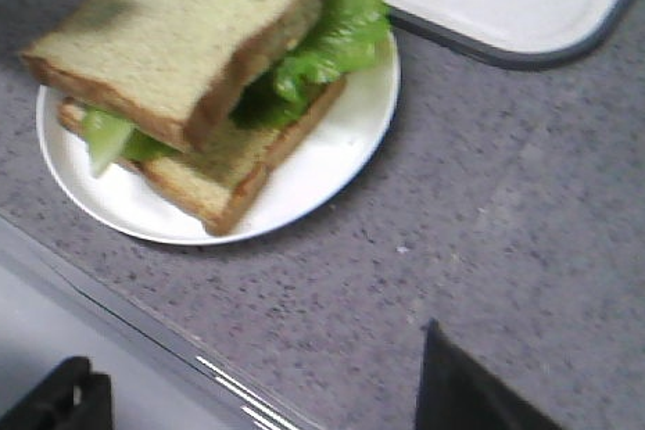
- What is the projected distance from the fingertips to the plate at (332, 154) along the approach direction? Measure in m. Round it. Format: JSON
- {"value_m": 0.22}
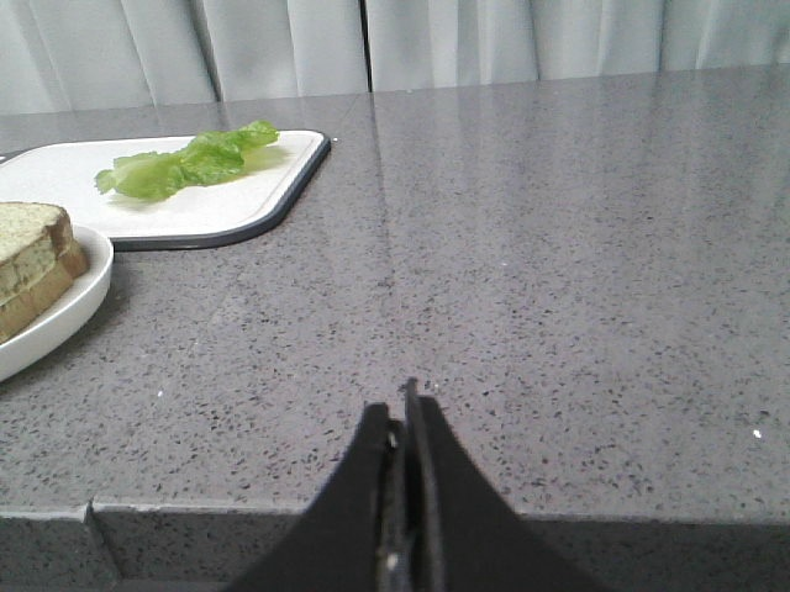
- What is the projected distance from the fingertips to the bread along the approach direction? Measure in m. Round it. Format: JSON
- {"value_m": 0.20}
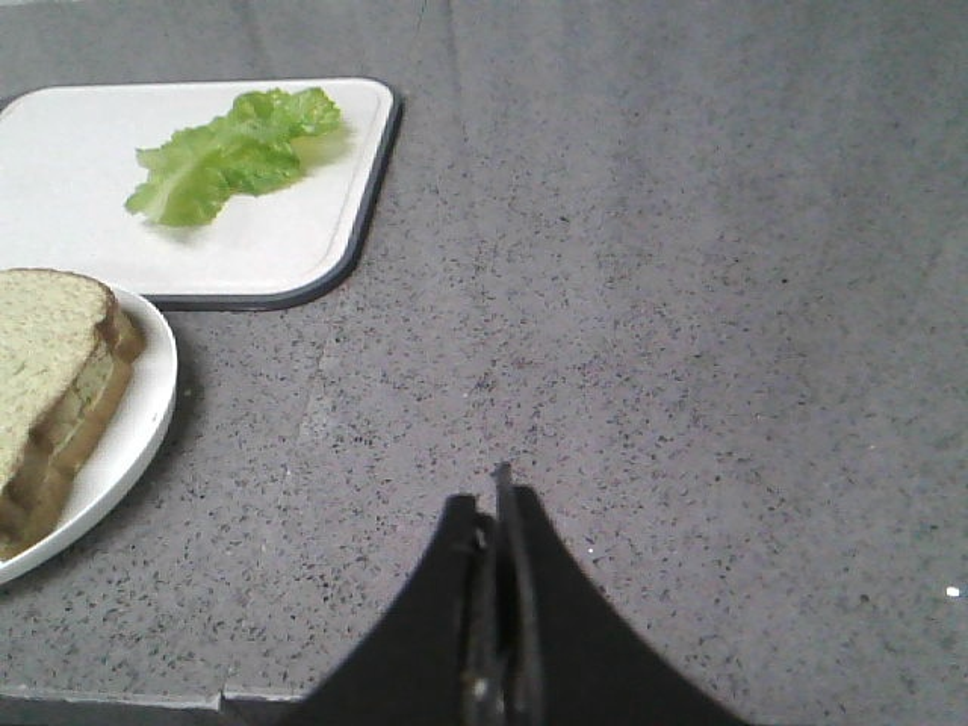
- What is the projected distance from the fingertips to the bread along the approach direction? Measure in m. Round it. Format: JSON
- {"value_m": 0.22}
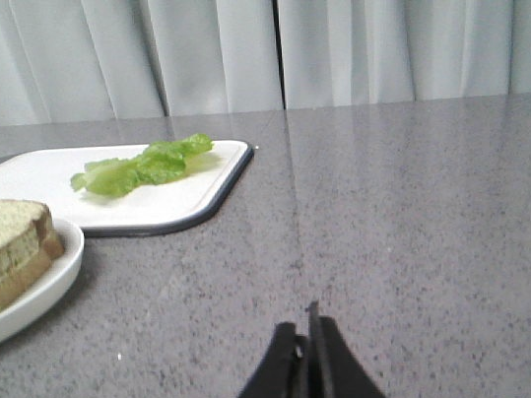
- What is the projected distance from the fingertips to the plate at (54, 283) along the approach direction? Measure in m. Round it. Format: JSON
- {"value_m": 0.16}
